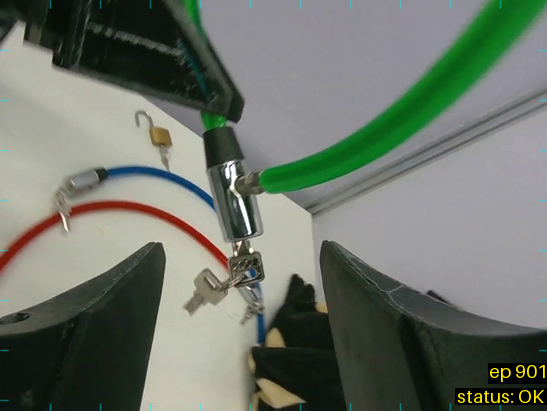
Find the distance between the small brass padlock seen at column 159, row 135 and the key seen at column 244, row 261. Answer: 49.5 centimeters
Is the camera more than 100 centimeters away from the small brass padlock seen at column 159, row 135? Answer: no
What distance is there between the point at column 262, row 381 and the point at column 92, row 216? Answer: 32.8 centimeters
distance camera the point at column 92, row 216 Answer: 47.3 centimeters
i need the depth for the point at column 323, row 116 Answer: 73.7 centimeters
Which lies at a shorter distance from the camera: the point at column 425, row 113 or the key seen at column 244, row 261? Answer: the point at column 425, row 113
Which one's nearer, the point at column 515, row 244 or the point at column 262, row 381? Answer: the point at column 262, row 381
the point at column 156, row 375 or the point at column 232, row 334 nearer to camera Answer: the point at column 156, row 375
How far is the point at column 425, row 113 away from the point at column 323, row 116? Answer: 65.2 centimeters
